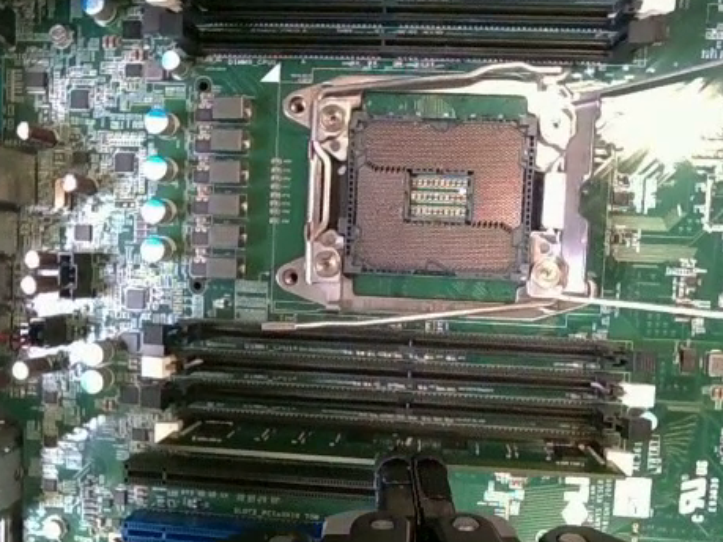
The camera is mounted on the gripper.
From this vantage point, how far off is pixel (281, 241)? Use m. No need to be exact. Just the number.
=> 0.21
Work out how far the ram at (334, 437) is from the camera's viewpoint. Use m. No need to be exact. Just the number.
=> 0.20
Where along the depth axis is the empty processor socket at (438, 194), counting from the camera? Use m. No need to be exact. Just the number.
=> 0.20
